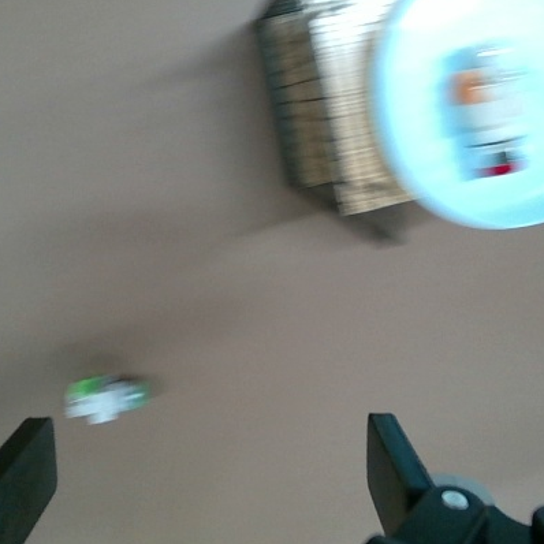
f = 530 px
A puck slides from the button near (483, 119) horizontally toward the right border of the image. Will it go over the image's central vertical line?
No.
To push the button near (483, 119) off the farther of the photo's left and right edges, which side of it do I poke, left or right?
Right.
